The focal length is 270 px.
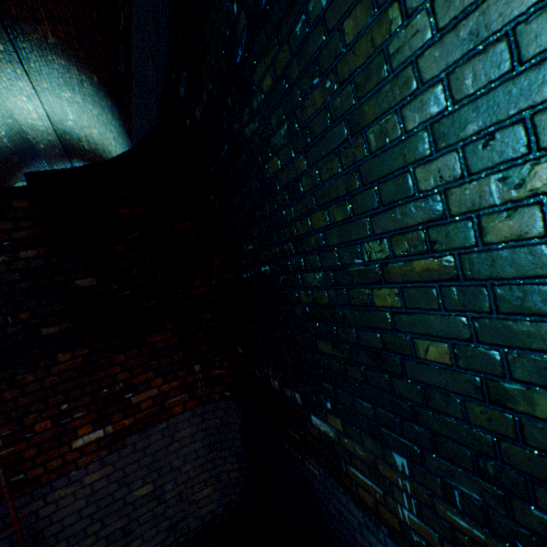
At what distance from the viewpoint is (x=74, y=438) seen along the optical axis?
2635 mm

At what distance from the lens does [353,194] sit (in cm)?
107

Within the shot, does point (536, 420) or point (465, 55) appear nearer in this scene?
point (465, 55)

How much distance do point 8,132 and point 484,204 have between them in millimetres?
12889

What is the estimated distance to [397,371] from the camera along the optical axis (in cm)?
109

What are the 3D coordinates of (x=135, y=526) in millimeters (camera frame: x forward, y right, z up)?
(2816, -1421, -2601)

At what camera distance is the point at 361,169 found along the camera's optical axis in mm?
1014

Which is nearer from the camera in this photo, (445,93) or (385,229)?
(445,93)

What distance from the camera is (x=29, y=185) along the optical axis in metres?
2.60

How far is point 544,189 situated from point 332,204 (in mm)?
690

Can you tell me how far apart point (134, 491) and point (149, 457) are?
1.06 ft

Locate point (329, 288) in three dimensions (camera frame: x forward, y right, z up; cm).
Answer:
(134, 27, -7)

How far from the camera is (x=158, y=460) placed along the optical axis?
2947mm

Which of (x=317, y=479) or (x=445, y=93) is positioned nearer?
(x=445, y=93)

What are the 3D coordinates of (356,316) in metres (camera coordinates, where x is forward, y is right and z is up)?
(1.22, 0.37, -0.19)

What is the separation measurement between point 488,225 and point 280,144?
103 centimetres

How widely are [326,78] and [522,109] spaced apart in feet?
2.28

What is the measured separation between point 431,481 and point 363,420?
1.11ft

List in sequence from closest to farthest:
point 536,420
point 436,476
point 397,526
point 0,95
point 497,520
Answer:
point 536,420 < point 497,520 < point 436,476 < point 397,526 < point 0,95

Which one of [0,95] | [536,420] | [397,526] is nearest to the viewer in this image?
[536,420]

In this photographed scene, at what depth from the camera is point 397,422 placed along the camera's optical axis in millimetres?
1150

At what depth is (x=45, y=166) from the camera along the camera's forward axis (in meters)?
11.5

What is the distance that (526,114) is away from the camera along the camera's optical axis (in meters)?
0.60
